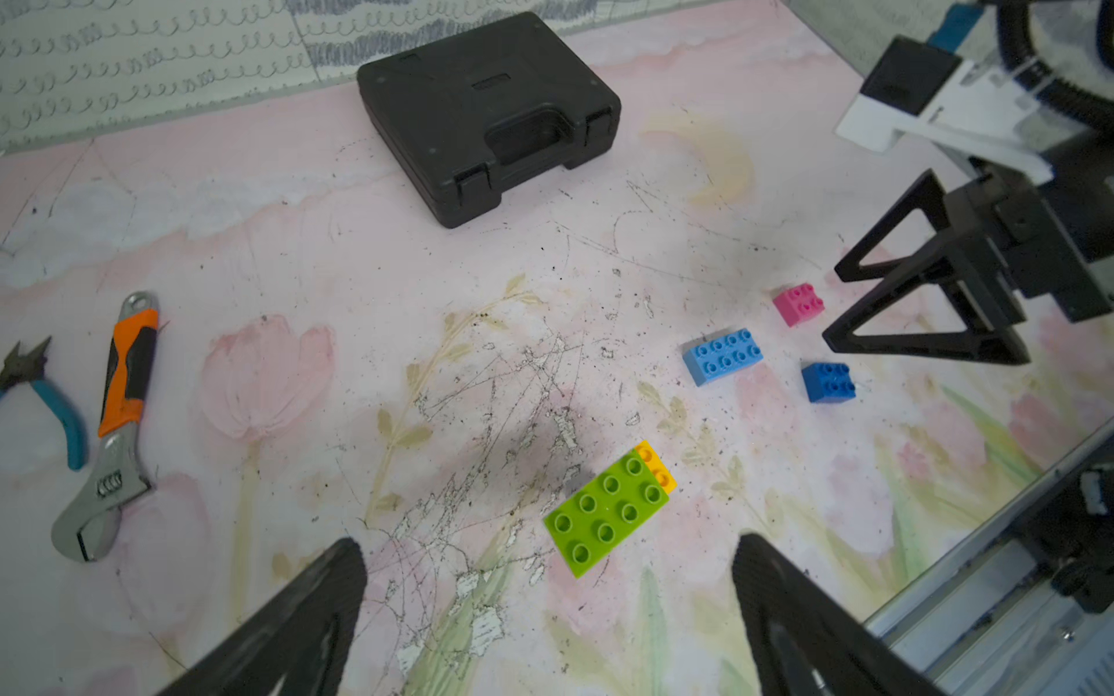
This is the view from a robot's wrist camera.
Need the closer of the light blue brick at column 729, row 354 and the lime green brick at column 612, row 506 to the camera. The lime green brick
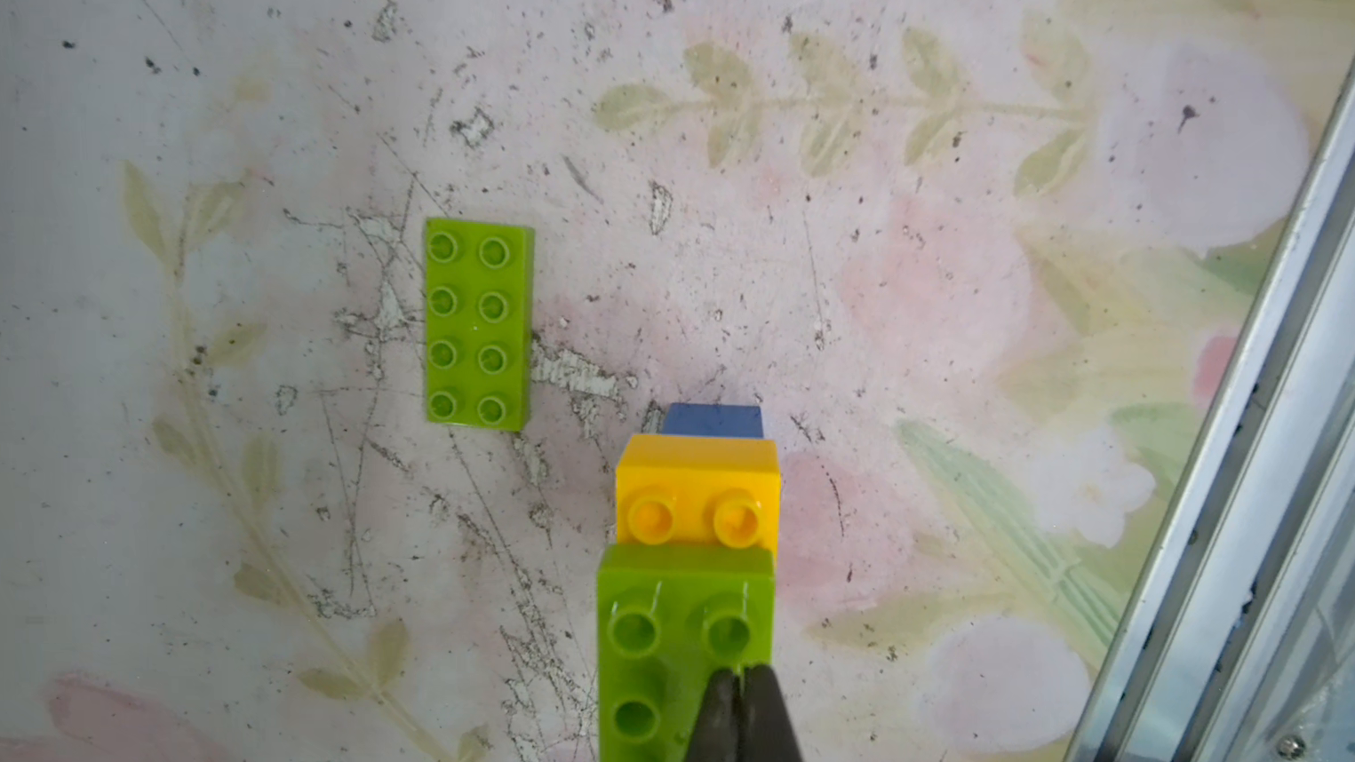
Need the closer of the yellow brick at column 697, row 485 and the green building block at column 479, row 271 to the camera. The yellow brick
